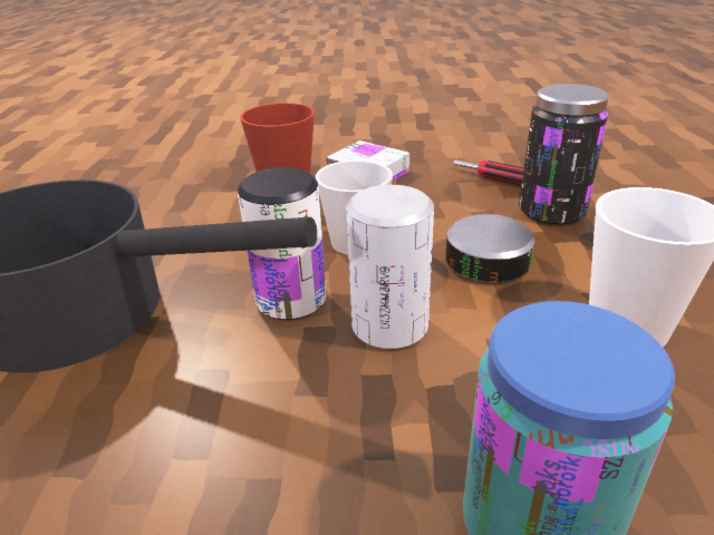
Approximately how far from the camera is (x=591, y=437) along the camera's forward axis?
0.232 m

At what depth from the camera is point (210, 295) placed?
53.8 cm

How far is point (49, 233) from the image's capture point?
561 millimetres

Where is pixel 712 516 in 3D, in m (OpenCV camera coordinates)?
(0.210, 0.147, 0.332)

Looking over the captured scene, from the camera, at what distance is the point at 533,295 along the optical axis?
1.709ft

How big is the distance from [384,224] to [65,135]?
768 mm

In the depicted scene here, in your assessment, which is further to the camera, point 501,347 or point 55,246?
point 55,246

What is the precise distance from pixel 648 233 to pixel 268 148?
421 mm

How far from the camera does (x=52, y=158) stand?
0.853m

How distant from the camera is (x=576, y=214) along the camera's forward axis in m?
0.621

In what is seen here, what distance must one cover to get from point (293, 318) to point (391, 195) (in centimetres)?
14.5

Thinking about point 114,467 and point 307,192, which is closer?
point 114,467

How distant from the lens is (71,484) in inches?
14.37

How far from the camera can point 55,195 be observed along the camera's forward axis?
546mm

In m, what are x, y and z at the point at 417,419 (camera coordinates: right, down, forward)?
(0.043, 0.109, 0.401)

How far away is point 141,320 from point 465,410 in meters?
0.291

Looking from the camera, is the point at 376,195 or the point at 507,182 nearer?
the point at 376,195
